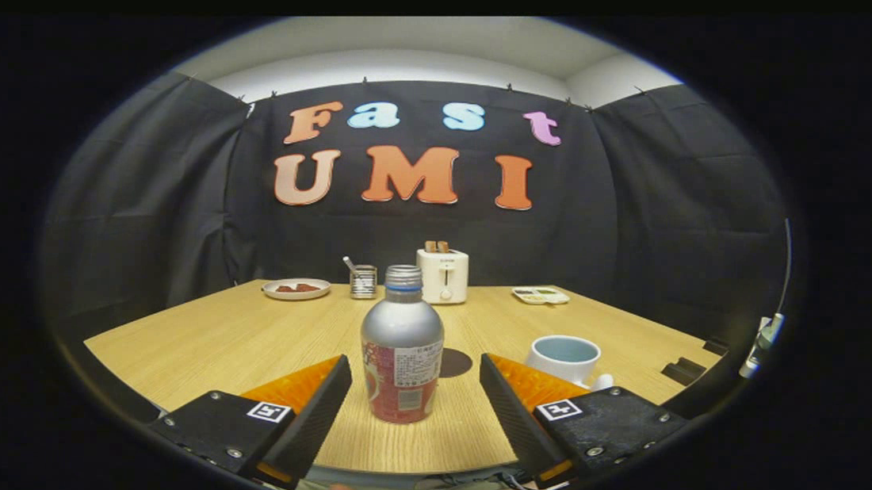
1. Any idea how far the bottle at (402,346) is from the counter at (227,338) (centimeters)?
Roughly 36 cm in a straight line.
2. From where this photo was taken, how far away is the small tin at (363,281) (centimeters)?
Somewhere near 67 cm.
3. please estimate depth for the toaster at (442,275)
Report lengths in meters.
I'd estimate 0.63 m.
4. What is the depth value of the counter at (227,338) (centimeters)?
About 35 cm from the camera.
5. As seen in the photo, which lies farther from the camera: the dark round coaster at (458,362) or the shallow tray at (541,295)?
The shallow tray.
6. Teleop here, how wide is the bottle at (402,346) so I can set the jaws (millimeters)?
62 mm wide.
